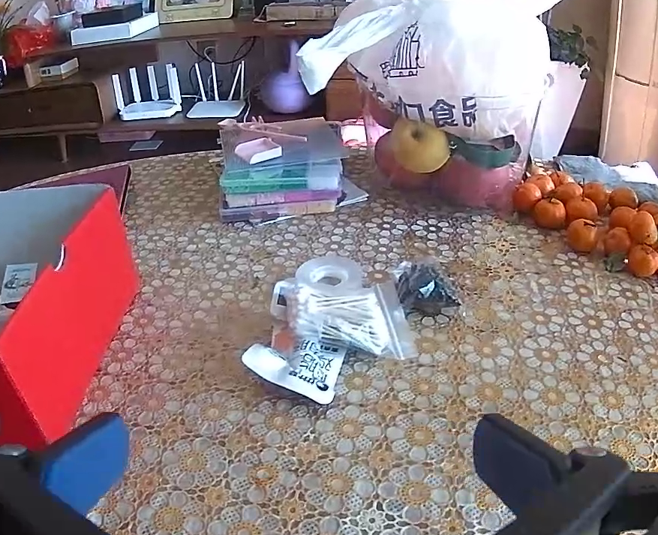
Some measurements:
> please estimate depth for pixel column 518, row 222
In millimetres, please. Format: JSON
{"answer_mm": 596}
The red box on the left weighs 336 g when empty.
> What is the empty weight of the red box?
336 g
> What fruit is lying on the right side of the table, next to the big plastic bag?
small oranges
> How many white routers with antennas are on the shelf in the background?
There are two white routers.
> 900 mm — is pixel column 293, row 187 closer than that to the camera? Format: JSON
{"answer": true}
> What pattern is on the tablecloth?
a floral pattern
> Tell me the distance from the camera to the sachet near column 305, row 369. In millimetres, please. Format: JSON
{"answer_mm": 398}
